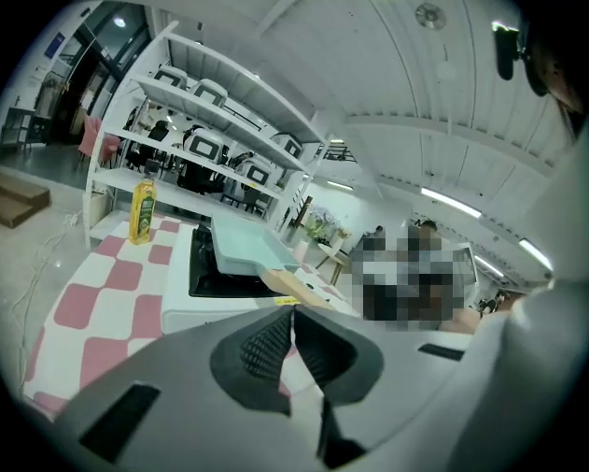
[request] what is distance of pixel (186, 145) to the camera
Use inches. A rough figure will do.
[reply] I'd say 33 in.
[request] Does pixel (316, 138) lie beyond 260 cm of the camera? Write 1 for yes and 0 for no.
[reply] 0
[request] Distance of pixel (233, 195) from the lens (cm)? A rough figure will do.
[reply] Somewhere near 183 cm.
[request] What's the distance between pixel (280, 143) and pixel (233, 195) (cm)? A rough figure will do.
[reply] Looks like 96 cm.
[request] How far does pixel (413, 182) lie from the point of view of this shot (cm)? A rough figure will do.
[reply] Maybe 265 cm.
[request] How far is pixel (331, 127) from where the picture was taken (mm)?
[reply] Close to 2043 mm.
